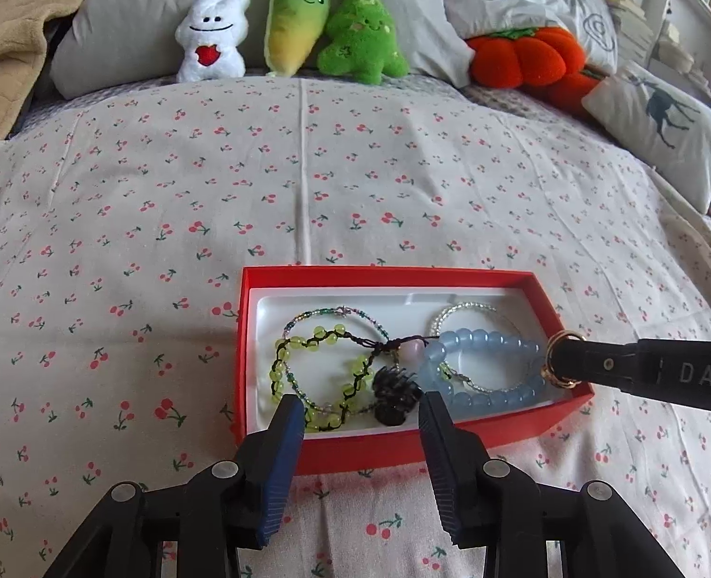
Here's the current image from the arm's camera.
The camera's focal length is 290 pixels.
closest to cam between the spot at pixel <422, 183> and the spot at pixel <153, 417>?
(a) the spot at pixel <422, 183>
(b) the spot at pixel <153, 417>
b
Of the spot at pixel <461, 523> and the red box @ <388, 276>, which one is farther from the camera?
(a) the red box @ <388, 276>
(b) the spot at pixel <461, 523>
a
How far does the camera sit from the spot at pixel <477, 570>?
(a) 216 mm
(b) 131 mm
b
